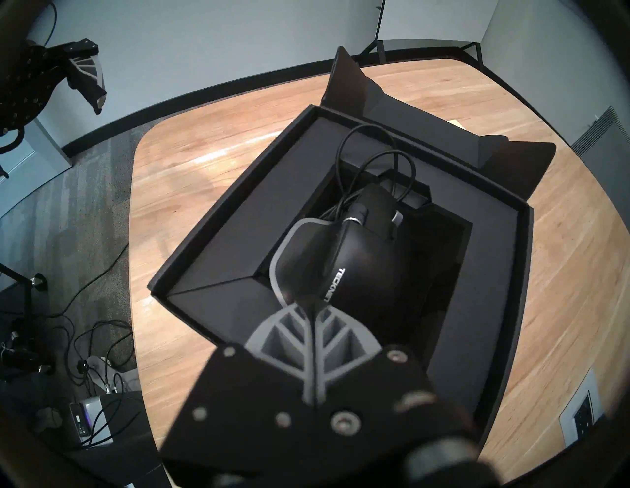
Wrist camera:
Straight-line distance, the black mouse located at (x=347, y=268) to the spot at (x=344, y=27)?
2085 mm
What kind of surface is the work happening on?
A light wood tabletop
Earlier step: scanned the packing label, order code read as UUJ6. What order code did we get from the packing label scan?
The order code from the packing label was UUJ6.
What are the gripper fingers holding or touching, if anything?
Looks like the black TECKNET device
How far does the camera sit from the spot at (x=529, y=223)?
173 mm
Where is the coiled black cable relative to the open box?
Inside the box
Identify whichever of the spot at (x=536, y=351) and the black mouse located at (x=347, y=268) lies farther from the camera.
the spot at (x=536, y=351)
